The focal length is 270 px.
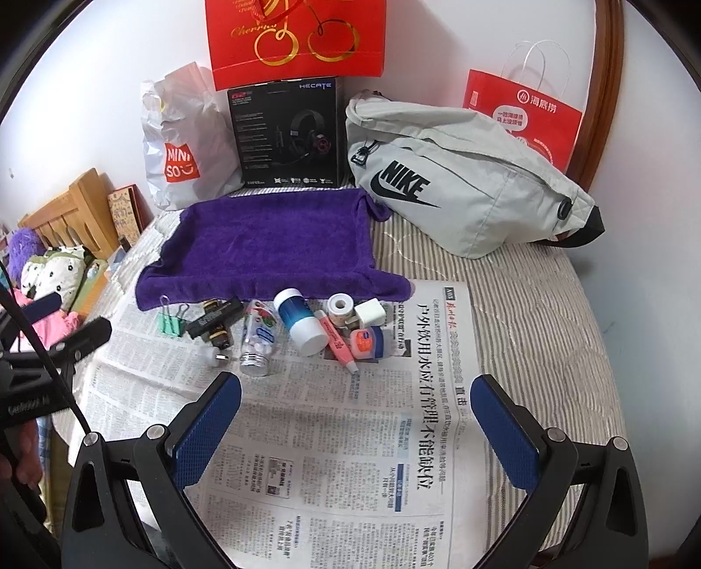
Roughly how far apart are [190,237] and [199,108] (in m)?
0.246

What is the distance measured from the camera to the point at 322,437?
0.747ft

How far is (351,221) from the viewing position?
430 millimetres

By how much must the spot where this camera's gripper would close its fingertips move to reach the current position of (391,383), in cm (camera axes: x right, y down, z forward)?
(3.5, 5.2, 13.9)

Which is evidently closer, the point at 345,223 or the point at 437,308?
the point at 437,308

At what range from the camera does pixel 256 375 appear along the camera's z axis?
268 mm

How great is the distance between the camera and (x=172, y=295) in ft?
1.058

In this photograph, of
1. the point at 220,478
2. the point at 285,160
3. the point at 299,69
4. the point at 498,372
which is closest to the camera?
the point at 220,478

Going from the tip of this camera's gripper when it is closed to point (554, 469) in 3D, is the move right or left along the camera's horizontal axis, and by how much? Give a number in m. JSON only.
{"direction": "right", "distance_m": 0.052}

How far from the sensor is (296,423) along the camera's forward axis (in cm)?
23.5

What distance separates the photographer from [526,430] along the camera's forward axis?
0.064 metres

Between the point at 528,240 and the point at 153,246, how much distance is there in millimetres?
672

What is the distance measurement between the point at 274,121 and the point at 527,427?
0.539 meters

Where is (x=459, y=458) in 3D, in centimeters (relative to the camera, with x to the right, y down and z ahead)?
(10.0, 15.6, 21.4)

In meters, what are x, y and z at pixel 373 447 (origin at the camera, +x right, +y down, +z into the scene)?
(0.016, 0.139, 0.223)

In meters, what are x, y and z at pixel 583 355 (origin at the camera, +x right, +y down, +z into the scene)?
(0.327, 0.082, 0.279)

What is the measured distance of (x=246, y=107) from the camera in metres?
0.376

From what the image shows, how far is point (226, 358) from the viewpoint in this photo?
0.277 meters

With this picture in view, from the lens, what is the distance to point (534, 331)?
30.6cm

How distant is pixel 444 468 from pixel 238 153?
0.615m

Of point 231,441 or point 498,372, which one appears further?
point 498,372

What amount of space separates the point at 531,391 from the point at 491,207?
23.4 cm

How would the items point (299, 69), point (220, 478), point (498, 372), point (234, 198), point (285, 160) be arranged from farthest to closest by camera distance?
point (285, 160)
point (234, 198)
point (299, 69)
point (498, 372)
point (220, 478)

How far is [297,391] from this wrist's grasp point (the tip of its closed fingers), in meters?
0.156

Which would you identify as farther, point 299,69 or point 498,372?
point 299,69

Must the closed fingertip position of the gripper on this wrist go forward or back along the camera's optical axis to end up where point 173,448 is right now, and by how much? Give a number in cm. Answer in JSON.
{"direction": "back", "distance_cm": 7.4}

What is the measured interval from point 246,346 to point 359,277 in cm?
14.8
